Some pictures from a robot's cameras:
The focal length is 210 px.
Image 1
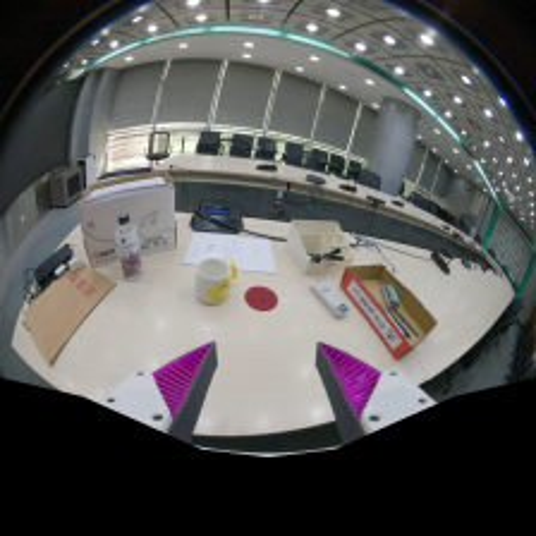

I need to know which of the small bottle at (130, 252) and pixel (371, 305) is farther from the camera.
Pixel (371, 305)
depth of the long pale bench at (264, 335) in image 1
47.4 centimeters
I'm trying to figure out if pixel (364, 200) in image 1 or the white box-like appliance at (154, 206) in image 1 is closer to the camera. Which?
The white box-like appliance at (154, 206) in image 1
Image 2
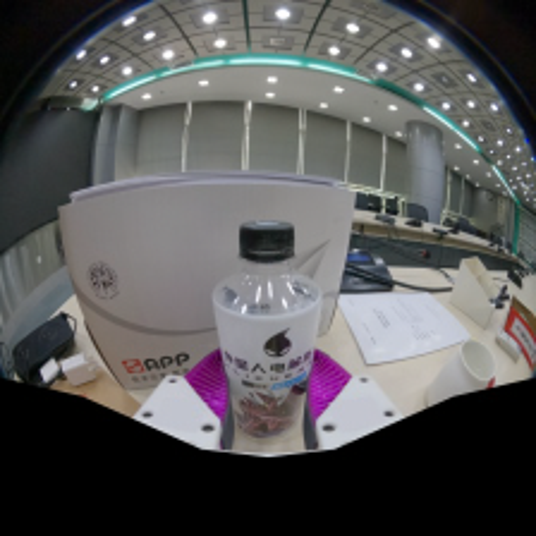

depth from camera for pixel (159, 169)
390.6 centimeters
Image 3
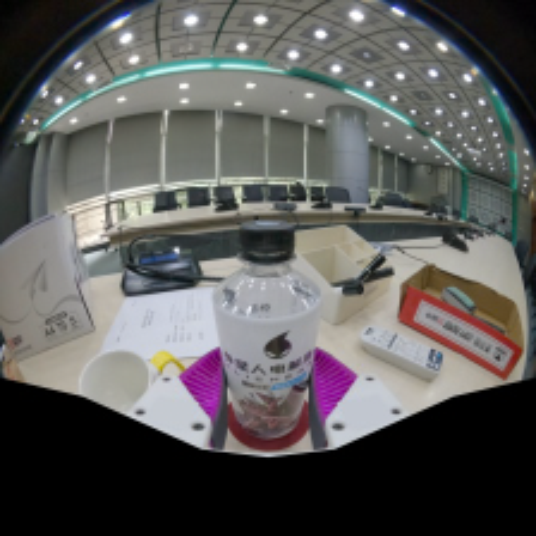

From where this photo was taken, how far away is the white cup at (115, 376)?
13.9 centimeters
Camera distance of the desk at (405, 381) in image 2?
20.7 centimeters
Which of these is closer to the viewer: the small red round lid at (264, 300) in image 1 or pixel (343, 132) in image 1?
The small red round lid at (264, 300) in image 1
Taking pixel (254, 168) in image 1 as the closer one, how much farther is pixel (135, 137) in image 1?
142.0 centimeters
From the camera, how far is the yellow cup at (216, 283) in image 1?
47.5 centimeters
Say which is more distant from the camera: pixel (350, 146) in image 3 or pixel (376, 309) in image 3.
Pixel (350, 146) in image 3
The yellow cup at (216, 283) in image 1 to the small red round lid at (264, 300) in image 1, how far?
15.2 centimeters
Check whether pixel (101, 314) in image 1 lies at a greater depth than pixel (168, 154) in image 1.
Nope
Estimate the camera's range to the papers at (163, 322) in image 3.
32.7 centimeters
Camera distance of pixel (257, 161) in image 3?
496.6 centimeters
